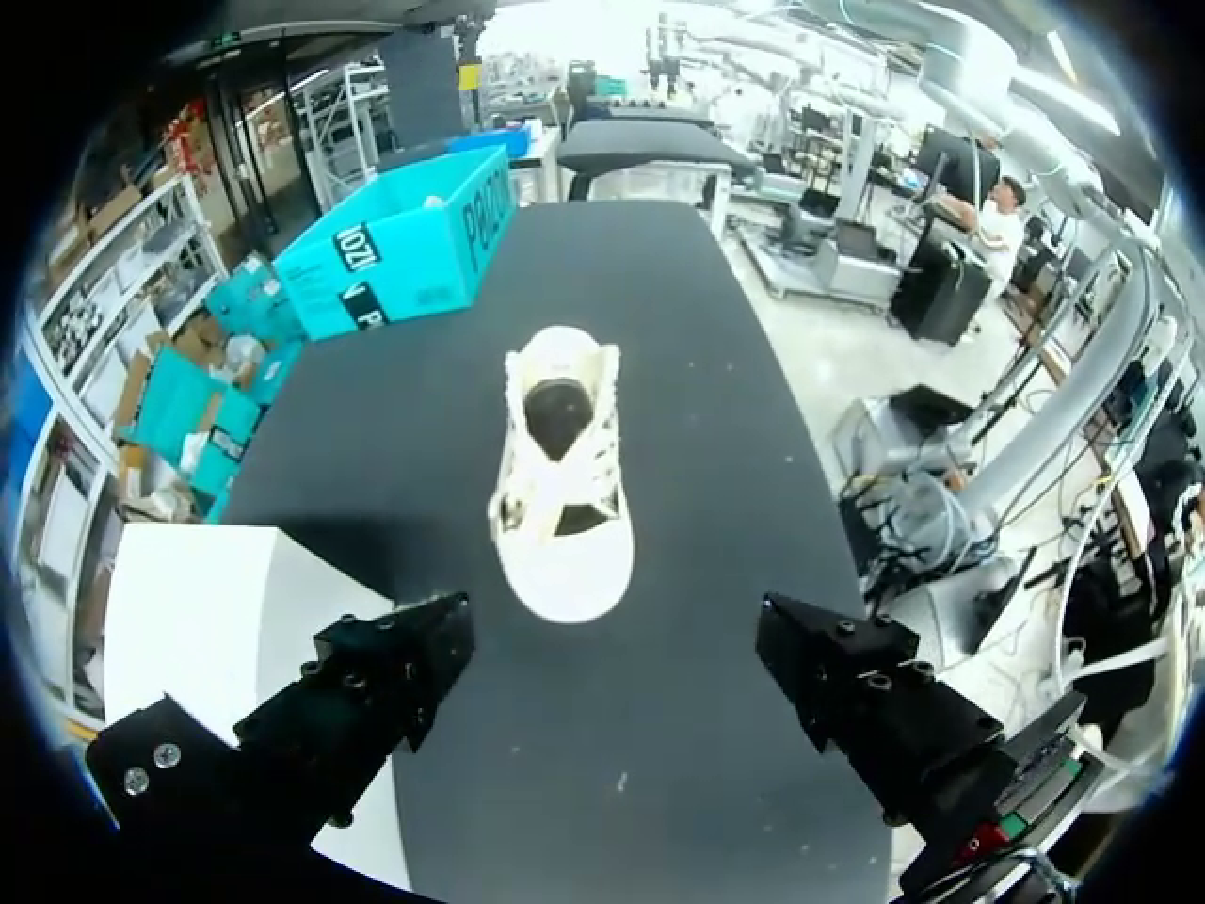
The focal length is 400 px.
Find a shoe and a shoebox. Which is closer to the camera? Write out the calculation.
Shoe: at (558, 507), depth ≈ 24.7 cm
Shoebox: at (400, 253), depth ≈ 38.9 cm
Comparison: 24.7 < 38.9
Answer: shoe
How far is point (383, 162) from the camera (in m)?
1.045
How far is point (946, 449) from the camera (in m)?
0.905
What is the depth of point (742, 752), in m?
0.214
